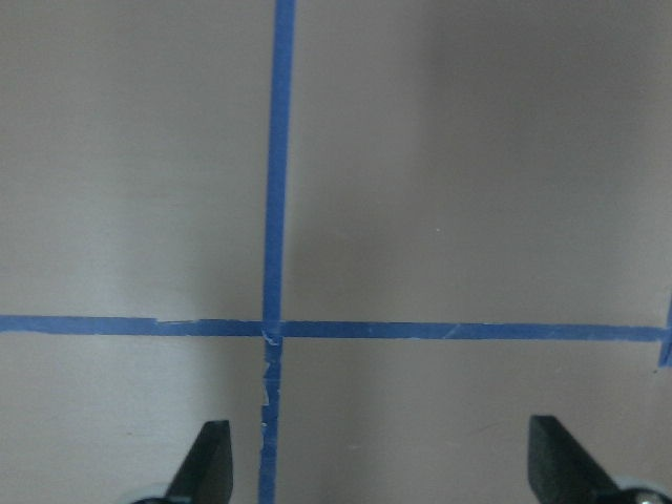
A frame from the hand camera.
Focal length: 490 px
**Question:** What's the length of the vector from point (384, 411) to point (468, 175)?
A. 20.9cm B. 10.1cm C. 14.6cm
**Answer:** C.

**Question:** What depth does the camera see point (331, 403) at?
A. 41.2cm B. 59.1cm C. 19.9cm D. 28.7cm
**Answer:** D.

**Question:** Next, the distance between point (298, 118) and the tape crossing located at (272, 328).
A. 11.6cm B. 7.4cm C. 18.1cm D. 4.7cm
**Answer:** A.

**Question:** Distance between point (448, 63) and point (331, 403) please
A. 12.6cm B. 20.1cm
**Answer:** B.

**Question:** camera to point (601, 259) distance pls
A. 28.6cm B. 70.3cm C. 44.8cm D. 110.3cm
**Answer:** A.

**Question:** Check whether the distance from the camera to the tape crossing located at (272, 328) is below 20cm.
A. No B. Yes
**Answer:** A.

